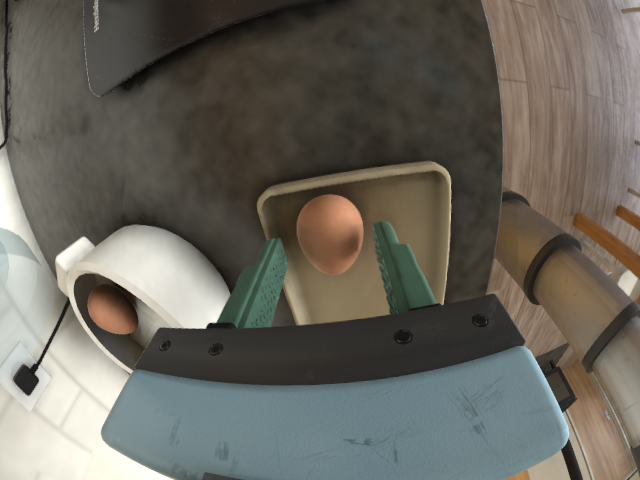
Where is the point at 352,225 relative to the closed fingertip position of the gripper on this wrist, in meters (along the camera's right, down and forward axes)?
(0.014, -0.011, -0.008)

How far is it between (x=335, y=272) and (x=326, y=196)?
49 mm

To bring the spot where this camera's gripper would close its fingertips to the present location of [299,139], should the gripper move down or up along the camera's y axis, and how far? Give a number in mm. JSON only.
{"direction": "up", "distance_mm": 70}

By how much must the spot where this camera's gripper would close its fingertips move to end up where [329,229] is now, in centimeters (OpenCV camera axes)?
(0.0, -0.9, -1.2)

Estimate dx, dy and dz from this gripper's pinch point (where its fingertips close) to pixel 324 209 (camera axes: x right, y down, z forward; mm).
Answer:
(-3, -20, -9)

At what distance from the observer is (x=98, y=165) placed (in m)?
0.169

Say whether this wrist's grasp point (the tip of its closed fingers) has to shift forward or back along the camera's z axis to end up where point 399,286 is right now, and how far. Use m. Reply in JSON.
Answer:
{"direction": "back", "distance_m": 0.061}

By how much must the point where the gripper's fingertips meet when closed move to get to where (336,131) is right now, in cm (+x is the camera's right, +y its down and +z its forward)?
(0.6, -7.4, 0.3)

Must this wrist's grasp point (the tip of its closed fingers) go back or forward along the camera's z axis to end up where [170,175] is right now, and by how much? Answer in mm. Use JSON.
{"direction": "forward", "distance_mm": 21}

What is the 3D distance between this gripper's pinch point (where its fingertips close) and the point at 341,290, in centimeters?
7.2

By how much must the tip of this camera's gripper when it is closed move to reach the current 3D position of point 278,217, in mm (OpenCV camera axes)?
(-35, -19, 29)

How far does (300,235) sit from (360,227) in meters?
0.037

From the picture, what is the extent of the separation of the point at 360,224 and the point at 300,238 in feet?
0.123

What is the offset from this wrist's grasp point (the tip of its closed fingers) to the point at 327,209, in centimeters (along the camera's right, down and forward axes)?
(-0.1, -2.0, -1.0)

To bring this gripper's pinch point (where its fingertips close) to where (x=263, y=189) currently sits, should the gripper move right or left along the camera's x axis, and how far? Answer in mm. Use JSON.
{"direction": "left", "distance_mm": 46}

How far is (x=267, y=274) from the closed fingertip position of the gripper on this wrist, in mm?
46

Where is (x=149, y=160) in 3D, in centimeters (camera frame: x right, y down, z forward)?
(-14.0, -6.5, 16.8)

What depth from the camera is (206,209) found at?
18.7 cm

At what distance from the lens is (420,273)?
3.71 inches

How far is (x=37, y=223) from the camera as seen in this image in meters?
0.207
